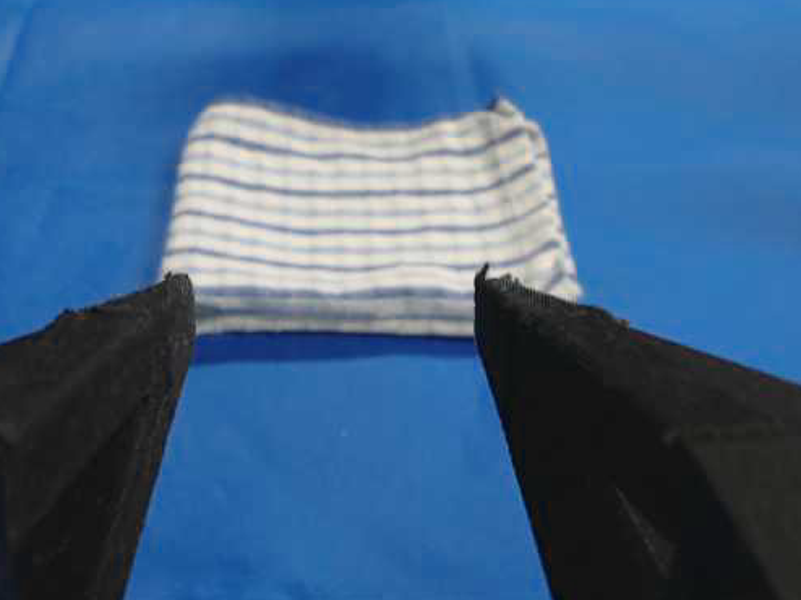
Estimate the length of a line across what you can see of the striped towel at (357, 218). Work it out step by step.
True size ≈ 17.6 cm
Endpoints: (172, 219), (559, 217)
Size in the image = √((559 - 172)² + (219 - 217)²) = 387 px
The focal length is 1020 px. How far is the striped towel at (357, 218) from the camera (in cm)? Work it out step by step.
Distance from the camera = focal length × true size / size in the image = 1020 × 17.6 / 387 = 46.4 cm
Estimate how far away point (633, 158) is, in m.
0.528
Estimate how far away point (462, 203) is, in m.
0.487
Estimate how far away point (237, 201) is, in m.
0.482
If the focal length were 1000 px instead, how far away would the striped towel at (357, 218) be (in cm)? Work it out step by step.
Distance from the camera = focal length × true size / size in the image = 1000 × 17.6 / 387 = 45.5 cm
